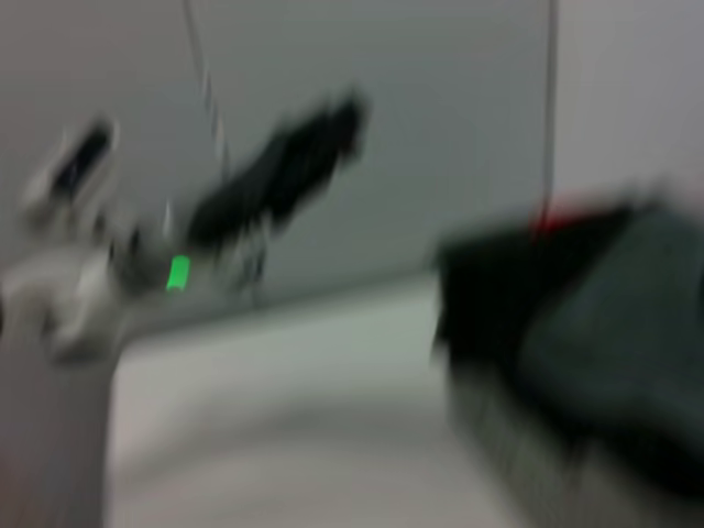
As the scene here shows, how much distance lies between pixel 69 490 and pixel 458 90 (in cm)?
75.7

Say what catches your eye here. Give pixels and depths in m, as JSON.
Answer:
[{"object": "box", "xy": [583, 364], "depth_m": 0.439}]

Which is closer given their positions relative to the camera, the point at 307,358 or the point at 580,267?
the point at 580,267

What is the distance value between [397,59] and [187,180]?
27.5 centimetres

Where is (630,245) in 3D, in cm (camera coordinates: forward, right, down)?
(50.4, 20.4, -1.5)

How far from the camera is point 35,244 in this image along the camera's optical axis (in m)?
0.774

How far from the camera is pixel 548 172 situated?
87.0 centimetres

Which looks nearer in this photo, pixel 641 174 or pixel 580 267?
pixel 580 267

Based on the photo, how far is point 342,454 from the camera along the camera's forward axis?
608mm

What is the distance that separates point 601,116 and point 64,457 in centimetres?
81.9

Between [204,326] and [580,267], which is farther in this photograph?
[204,326]

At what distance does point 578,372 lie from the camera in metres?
0.435

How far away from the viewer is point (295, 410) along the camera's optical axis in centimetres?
66.2

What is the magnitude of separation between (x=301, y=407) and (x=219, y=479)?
106 millimetres

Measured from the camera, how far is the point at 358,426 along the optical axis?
63.6 centimetres

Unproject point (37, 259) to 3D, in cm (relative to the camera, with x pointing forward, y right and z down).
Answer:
(78.2, -37.4, -0.8)

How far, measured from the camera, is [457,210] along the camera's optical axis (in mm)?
871

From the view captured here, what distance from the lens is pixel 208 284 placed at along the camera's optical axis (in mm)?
847
